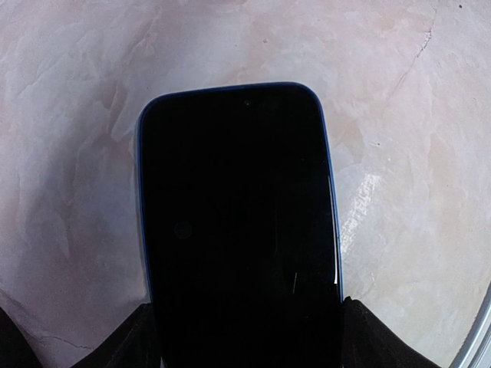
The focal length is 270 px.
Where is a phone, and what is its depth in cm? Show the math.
Location: (239, 225)
Edges: (142, 237), (336, 222)
Size in the image = √((336 − 142)² + (237 − 222)²) = 195 px
Real size ≈ 7.2 cm
Depth = focal length × real size / size in the image = 270 × 7.2 / 195 = 10.0 cm
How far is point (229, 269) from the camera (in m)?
0.093
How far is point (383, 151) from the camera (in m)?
0.108
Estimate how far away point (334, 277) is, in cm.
9.4
